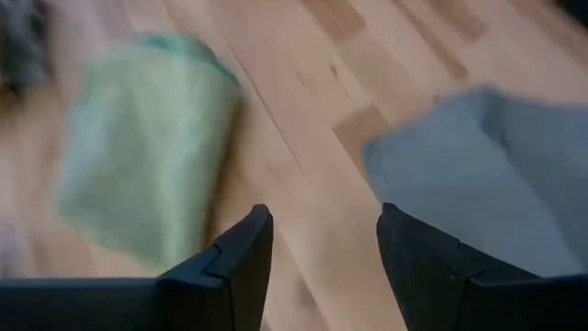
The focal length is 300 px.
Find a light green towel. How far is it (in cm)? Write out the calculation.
Pixel: (147, 175)
Endpoints: (116, 249), (176, 33)
Apparent span = √((176 - 116)² + (249 - 33)²) = 224 px
Actual span ≈ 19.4 cm
Depth = focal length × actual span / apparent span = 300 × 19.4 / 224 = 26.0 cm
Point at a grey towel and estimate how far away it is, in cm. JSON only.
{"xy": [497, 184], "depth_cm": 20.3}
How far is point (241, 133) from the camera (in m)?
0.30
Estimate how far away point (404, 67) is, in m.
0.28
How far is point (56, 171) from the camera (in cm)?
32.5
